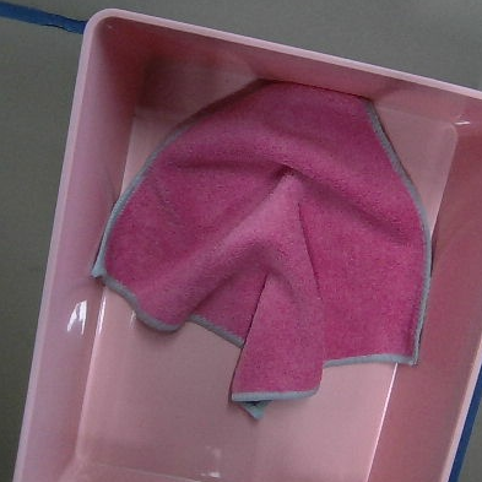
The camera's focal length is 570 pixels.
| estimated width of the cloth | 21.7cm |
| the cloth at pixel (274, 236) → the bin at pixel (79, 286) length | 12.6cm |
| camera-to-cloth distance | 37.0cm |
